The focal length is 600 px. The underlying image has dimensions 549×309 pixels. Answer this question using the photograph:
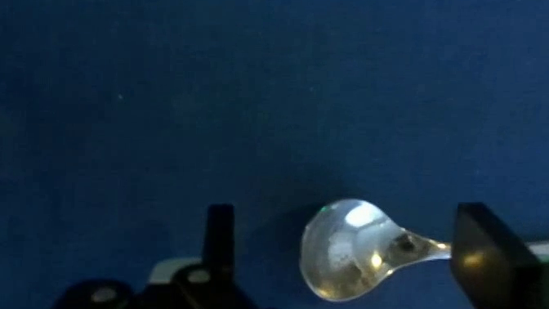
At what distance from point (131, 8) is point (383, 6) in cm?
9.1

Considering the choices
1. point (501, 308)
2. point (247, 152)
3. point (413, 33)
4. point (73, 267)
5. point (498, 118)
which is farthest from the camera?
point (498, 118)

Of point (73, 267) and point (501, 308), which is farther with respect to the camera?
point (73, 267)

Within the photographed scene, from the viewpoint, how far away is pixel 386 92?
0.707ft

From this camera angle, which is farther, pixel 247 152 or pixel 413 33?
pixel 413 33

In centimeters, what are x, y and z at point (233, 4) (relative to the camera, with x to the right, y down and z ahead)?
(-1.3, -4.6, 18.4)

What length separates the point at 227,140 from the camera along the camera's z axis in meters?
0.185

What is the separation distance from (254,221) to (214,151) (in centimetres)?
2.7

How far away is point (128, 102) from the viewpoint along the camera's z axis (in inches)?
6.67

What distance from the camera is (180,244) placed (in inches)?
7.04

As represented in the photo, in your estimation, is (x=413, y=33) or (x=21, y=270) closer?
(x=21, y=270)

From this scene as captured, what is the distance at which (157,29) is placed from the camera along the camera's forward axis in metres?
0.173

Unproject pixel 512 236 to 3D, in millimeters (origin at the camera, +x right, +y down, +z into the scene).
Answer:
(55, 19, 142)

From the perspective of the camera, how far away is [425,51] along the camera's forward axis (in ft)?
0.732

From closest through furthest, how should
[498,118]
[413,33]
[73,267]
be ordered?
[73,267]
[413,33]
[498,118]

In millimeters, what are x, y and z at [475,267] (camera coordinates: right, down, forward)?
(50, 29, 154)

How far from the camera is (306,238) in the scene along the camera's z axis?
19.4 centimetres

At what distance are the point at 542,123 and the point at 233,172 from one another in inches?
5.62

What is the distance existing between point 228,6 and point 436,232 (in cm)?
11.6

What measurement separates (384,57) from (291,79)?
0.039 m

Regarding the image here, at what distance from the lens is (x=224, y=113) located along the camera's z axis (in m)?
0.184

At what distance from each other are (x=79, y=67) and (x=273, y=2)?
6.5 centimetres

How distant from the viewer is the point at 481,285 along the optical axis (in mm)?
151
